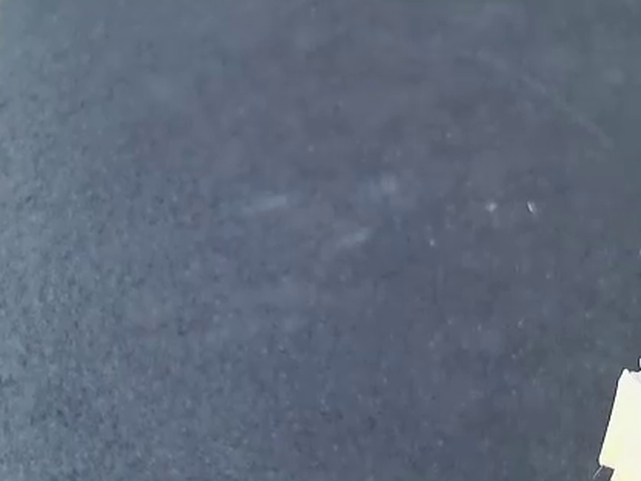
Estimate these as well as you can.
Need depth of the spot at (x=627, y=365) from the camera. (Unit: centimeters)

It's 36.2 cm away.

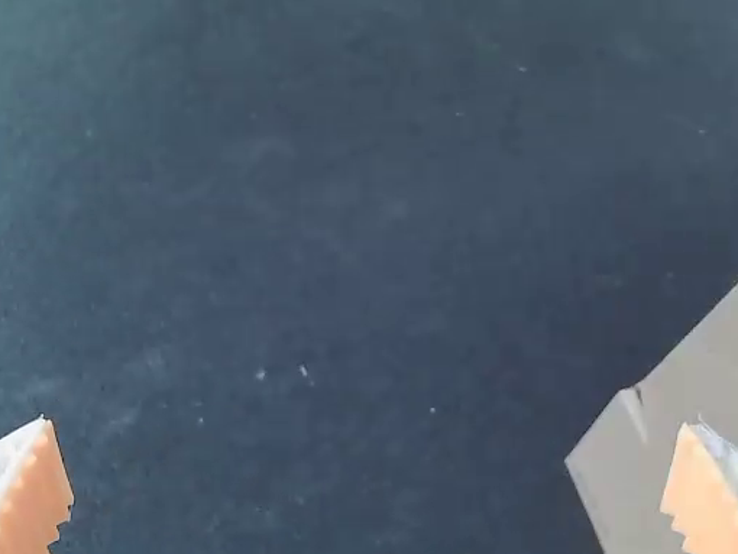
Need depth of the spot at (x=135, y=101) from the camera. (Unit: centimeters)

It's 45.4 cm away.

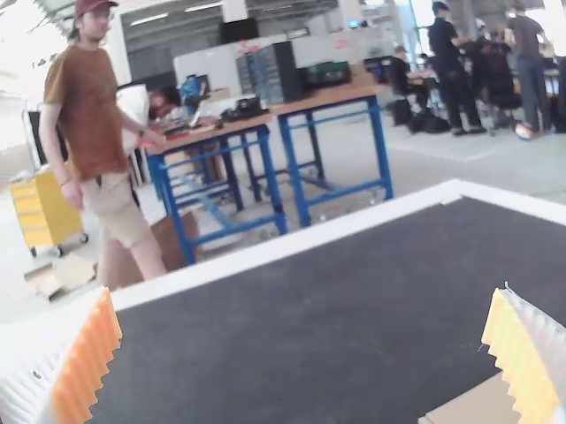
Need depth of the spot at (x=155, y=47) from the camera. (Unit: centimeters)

It's 657.6 cm away.

